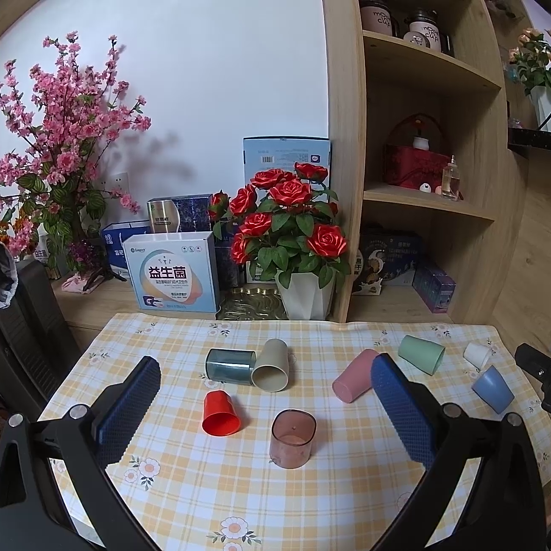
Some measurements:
If a curtain were drawn across the photo starting from the right edge, would the blue-and-white box located at (172, 268) be hidden before the centre is?
No
Suppose you set the beige cup located at (269, 374) and the blue-and-white box located at (172, 268) one over the other. Which one could be fully concealed beneath the other, the beige cup located at (269, 374) or the blue-and-white box located at (172, 268)?
The beige cup
Would a sticker reading 'bigger of the pair' be misplaced if it went on the blue-and-white box located at (172, 268) rather than the beige cup located at (269, 374)?
No
